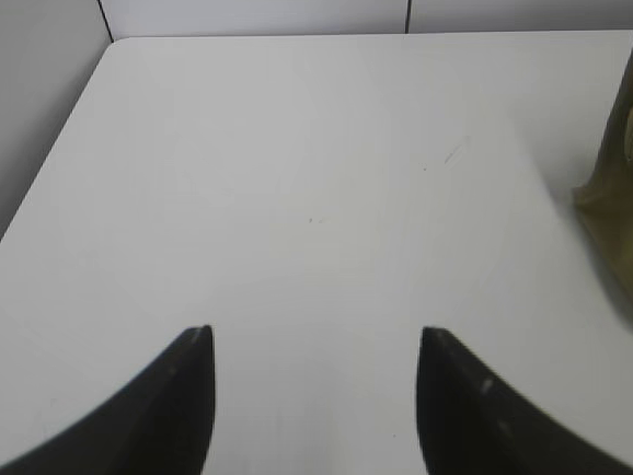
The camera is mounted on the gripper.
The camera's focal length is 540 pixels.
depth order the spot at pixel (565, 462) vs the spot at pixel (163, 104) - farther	The spot at pixel (163, 104).
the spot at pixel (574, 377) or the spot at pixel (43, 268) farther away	The spot at pixel (43, 268).
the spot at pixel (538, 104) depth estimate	56.1 centimetres.
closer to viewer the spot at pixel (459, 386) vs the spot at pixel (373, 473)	The spot at pixel (459, 386).
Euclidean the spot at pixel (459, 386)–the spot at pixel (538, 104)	53.7 centimetres.
